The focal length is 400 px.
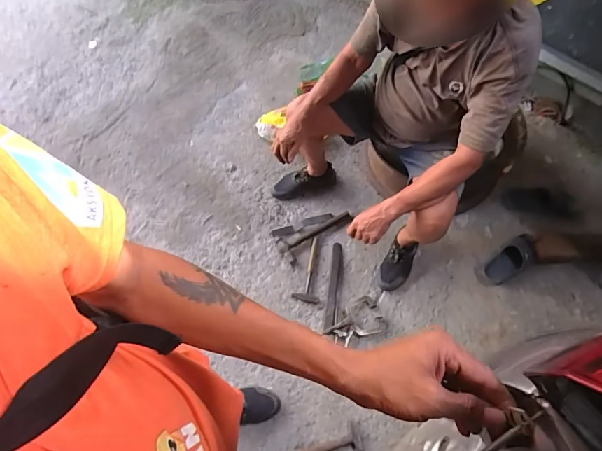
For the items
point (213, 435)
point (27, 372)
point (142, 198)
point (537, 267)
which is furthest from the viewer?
point (142, 198)

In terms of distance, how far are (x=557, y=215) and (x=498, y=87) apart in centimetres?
94.5

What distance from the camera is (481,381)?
0.335 m

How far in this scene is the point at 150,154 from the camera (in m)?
1.815

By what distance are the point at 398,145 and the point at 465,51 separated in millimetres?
371

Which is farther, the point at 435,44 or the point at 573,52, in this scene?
the point at 573,52

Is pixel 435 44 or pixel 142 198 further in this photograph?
pixel 142 198

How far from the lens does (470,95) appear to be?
1024 mm

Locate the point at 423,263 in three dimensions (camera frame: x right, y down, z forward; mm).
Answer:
(474, 147, 1552)

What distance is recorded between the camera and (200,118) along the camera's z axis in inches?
74.02

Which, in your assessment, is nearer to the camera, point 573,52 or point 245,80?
point 573,52

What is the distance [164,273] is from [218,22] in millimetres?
2042

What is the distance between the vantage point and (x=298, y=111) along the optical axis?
1210mm

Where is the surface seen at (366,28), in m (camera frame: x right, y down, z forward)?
(0.182, -0.547, 1.117)

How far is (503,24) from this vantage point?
0.891m

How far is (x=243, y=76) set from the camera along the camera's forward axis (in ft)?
6.390

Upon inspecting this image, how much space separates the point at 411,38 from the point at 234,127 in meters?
0.965

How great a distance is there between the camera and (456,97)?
109.6cm

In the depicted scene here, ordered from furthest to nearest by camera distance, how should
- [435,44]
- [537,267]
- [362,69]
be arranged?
1. [537,267]
2. [362,69]
3. [435,44]

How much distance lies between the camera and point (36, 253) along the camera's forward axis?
0.236 m

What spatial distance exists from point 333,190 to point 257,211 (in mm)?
329

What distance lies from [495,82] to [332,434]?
1102 mm

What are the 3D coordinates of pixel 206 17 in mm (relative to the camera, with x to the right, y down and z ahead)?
(-490, -1084, 2095)
